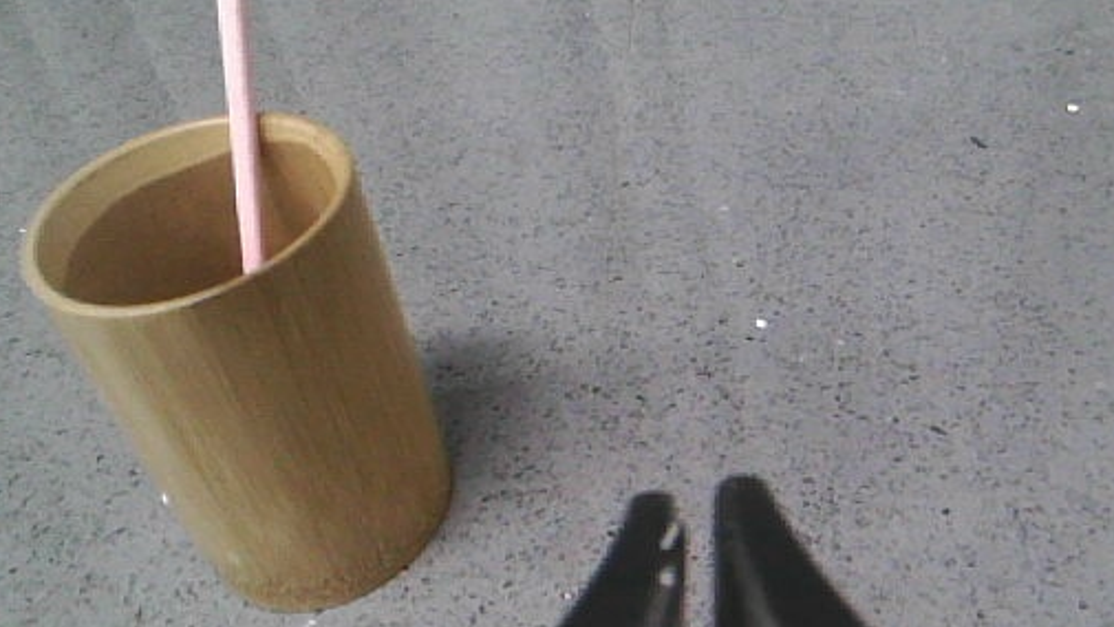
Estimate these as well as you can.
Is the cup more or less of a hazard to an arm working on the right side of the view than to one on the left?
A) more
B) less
B)
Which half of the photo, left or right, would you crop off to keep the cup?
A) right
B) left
A)
